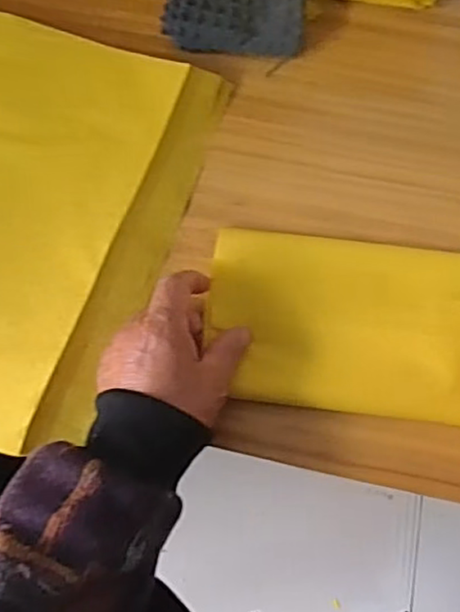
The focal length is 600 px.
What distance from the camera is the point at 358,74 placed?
476 millimetres

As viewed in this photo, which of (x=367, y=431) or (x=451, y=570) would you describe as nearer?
(x=367, y=431)

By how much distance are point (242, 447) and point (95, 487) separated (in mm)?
109

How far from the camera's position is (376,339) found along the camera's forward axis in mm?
390

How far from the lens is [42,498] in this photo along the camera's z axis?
0.321 m

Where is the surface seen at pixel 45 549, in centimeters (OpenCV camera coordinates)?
(-8.3, 11.6, 30.7)

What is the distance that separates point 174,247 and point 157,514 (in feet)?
0.639

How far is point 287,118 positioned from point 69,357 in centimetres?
24.0

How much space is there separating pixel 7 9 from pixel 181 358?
13.57 inches

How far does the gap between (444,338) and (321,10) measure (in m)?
0.295

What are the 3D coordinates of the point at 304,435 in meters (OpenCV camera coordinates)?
(0.051, 0.087, 0.394)

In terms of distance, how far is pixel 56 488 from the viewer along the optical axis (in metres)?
0.323

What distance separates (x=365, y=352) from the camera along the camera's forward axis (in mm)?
390

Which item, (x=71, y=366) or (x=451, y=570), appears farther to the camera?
(x=451, y=570)

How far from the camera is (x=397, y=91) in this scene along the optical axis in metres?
0.467

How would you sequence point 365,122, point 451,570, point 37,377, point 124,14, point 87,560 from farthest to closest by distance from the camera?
point 451,570 → point 124,14 → point 365,122 → point 37,377 → point 87,560

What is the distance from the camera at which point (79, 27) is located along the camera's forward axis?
51.0cm

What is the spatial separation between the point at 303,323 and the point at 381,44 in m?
0.248

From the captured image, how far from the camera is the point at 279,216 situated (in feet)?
1.481

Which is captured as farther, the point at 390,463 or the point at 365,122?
the point at 365,122

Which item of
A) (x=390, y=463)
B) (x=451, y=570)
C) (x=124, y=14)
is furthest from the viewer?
(x=451, y=570)

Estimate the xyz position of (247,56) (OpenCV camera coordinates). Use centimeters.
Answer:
(1.8, -19.7, 48.5)

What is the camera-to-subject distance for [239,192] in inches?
18.12
